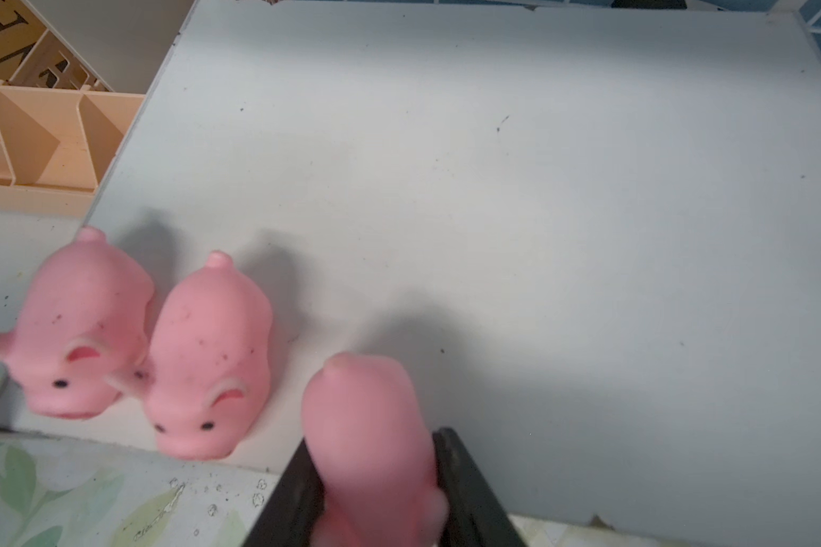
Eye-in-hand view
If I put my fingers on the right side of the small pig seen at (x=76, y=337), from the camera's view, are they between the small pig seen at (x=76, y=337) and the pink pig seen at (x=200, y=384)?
Yes.
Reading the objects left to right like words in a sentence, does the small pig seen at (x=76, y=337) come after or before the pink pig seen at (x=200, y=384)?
Before.
